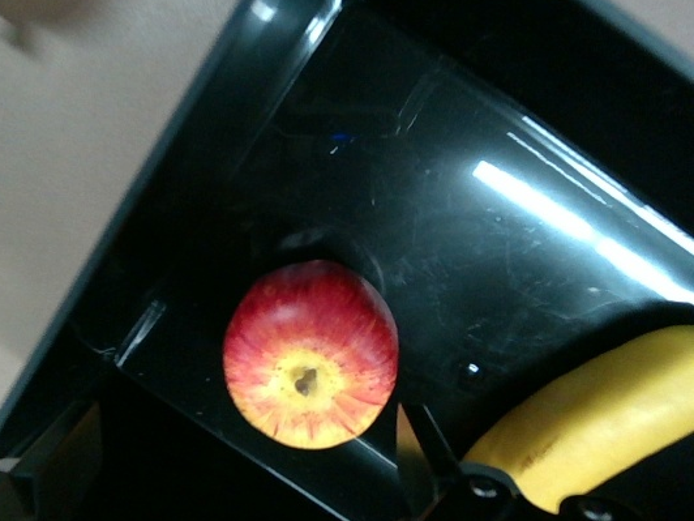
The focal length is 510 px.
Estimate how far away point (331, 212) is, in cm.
23.6
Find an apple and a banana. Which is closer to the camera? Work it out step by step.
Apple: at (309, 354), depth ≈ 17.9 cm
Banana: at (620, 406), depth ≈ 20.2 cm
Depths: 17.9 < 20.2
Answer: apple
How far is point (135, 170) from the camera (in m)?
0.245
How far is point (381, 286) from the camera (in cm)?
24.1
